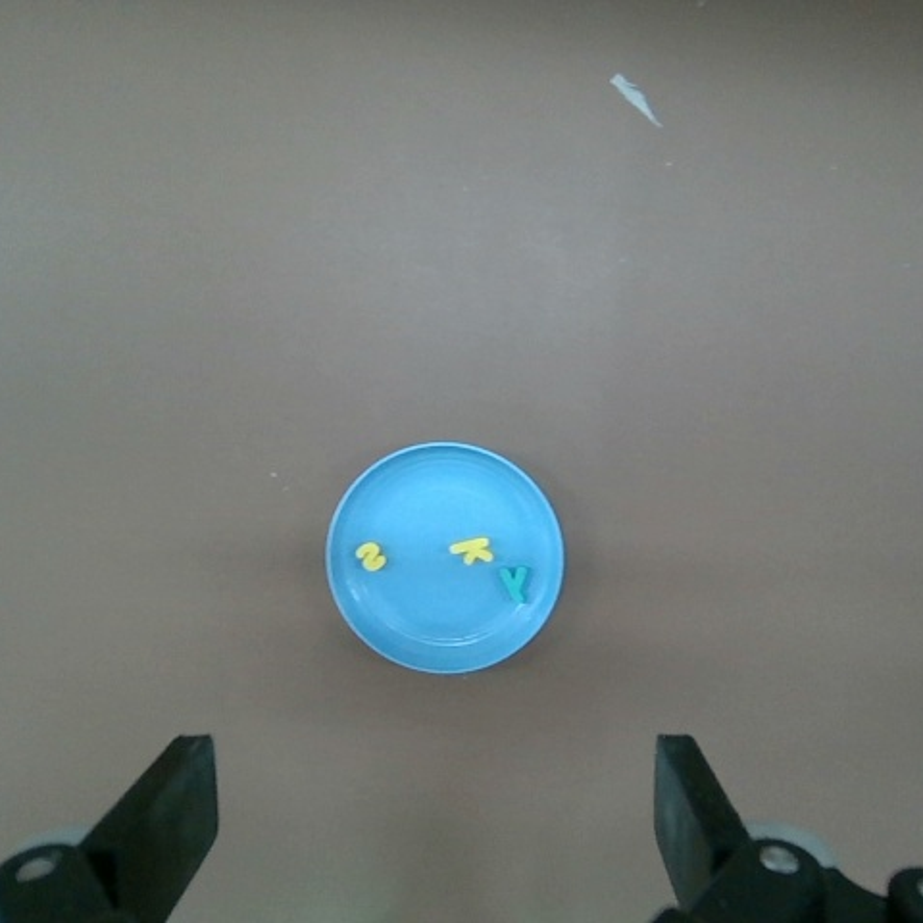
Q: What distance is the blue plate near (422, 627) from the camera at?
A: 653 millimeters
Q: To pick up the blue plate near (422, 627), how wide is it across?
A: 200 millimeters
